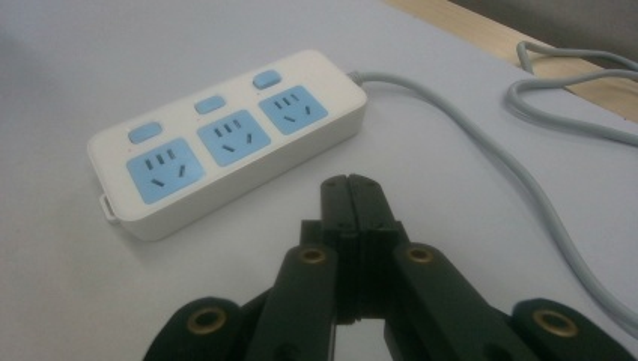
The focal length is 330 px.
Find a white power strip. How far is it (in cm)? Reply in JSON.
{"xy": [184, 157], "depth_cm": 18.6}
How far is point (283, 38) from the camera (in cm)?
29.9
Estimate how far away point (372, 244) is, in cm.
8.1
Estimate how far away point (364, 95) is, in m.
0.22
